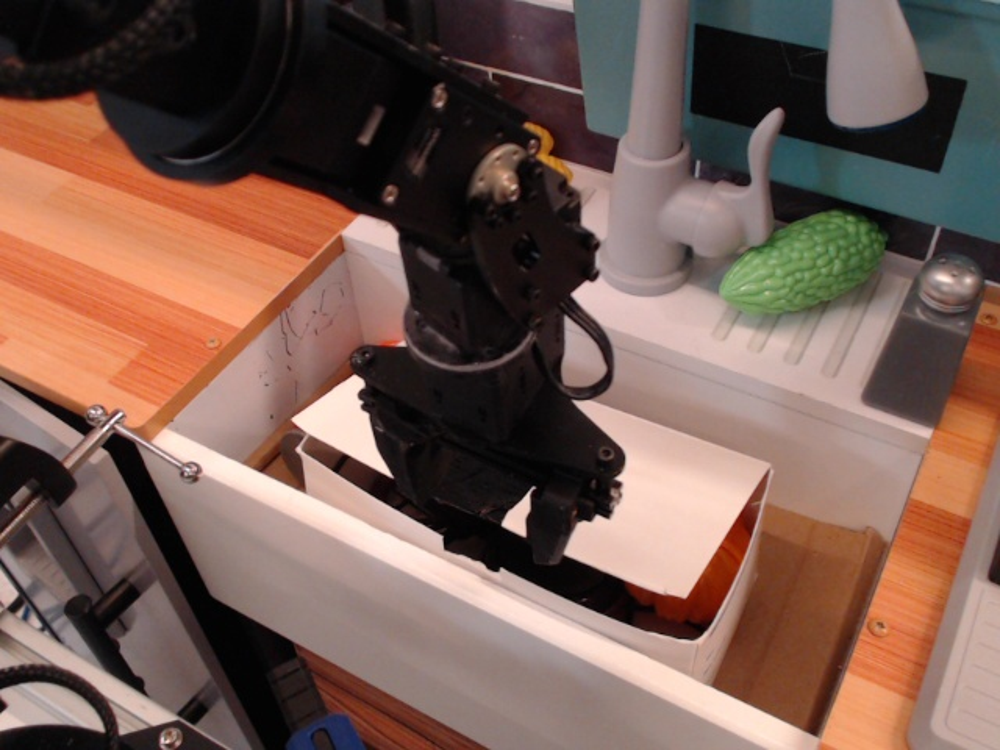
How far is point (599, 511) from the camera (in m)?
0.320
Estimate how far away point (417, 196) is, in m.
0.206
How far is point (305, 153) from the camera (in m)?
0.184
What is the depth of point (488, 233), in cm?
22.5
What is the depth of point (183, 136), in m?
0.155
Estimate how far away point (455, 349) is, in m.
0.276
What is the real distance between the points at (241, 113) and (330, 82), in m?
0.029
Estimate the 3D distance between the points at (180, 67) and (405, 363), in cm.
18.8
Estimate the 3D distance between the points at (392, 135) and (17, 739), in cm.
19.9
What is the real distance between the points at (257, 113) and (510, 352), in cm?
13.0
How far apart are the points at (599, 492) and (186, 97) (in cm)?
20.2
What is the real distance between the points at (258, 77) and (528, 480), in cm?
20.2
